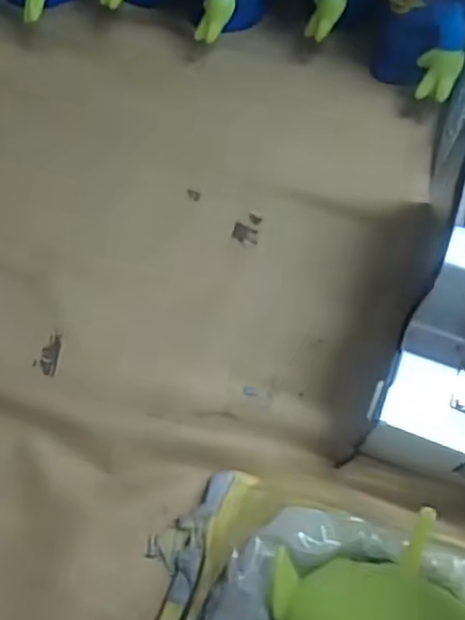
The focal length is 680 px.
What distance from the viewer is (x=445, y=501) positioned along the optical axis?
383 millimetres

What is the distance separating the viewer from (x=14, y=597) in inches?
14.69

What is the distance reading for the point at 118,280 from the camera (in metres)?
0.438

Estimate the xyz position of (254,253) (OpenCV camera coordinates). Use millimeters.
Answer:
(15, -38, 448)

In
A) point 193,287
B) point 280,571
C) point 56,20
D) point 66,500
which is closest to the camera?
point 280,571

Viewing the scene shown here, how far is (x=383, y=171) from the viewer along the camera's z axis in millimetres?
476

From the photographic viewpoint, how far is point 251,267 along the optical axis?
44.4cm

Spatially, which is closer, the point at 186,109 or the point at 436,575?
the point at 436,575

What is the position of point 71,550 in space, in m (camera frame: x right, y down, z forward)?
(-0.089, 0.132, 0.383)

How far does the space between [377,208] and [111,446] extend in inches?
9.16

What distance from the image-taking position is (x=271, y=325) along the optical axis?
428 millimetres

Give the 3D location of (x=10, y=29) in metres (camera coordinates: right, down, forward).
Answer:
(-0.175, -0.222, 0.526)

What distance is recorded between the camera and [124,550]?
0.381 metres

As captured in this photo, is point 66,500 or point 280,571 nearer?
point 280,571

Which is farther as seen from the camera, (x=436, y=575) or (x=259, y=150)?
(x=259, y=150)

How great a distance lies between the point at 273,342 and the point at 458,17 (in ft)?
0.820

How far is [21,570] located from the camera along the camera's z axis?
14.91 inches

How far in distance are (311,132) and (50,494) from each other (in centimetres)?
30.0

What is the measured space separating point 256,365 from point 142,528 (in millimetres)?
114

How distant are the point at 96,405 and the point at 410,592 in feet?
0.659

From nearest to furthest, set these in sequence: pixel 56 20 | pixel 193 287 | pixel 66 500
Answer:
pixel 66 500 → pixel 193 287 → pixel 56 20

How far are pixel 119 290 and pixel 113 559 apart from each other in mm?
159

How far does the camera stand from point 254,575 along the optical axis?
327 millimetres
